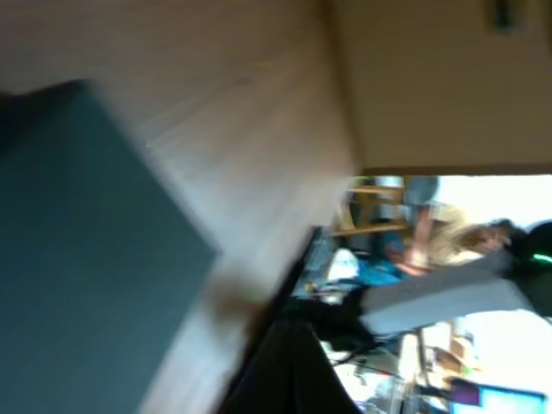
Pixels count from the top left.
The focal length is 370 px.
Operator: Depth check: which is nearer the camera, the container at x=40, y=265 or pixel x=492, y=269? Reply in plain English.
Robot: The container at x=40, y=265, I think.
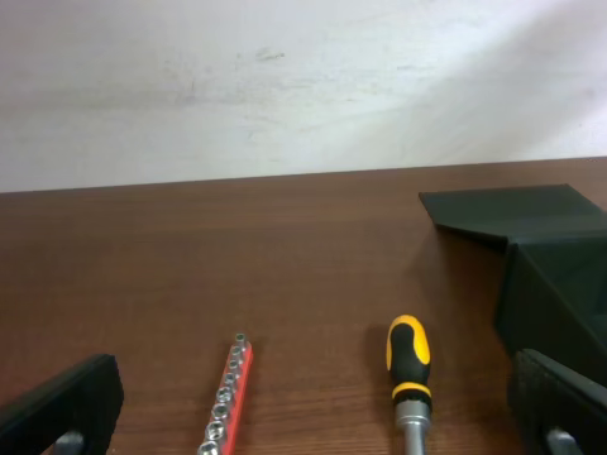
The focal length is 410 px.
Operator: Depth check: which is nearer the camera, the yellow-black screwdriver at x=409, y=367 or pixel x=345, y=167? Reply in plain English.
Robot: The yellow-black screwdriver at x=409, y=367, I think.
